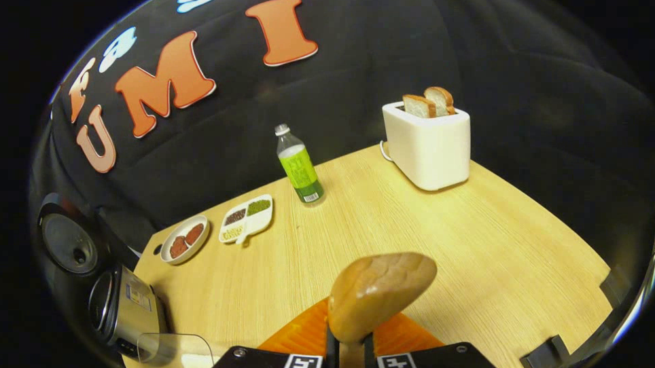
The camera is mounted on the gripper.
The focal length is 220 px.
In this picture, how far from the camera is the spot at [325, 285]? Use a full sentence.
The camera is separated from the spot at [325, 285] by 29.6cm.
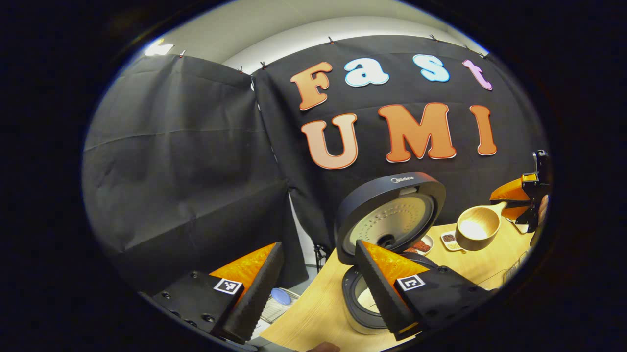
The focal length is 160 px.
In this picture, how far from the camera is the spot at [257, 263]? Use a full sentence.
The camera is separated from the spot at [257, 263] by 9.6cm.
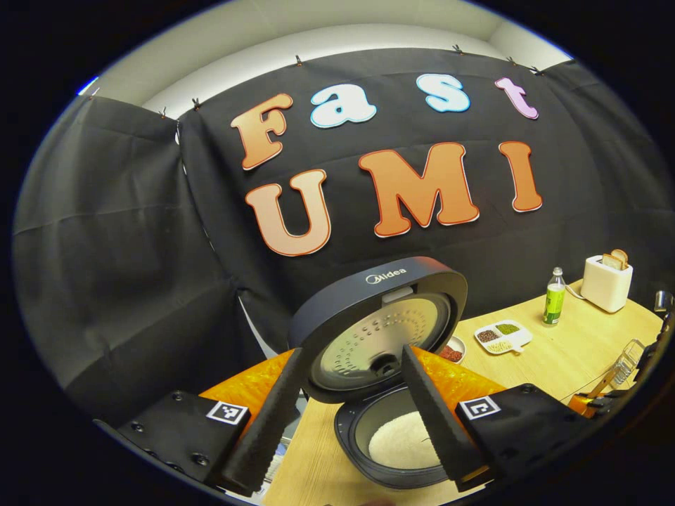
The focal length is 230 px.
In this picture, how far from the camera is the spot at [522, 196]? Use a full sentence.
The camera is separated from the spot at [522, 196] by 55.5cm.
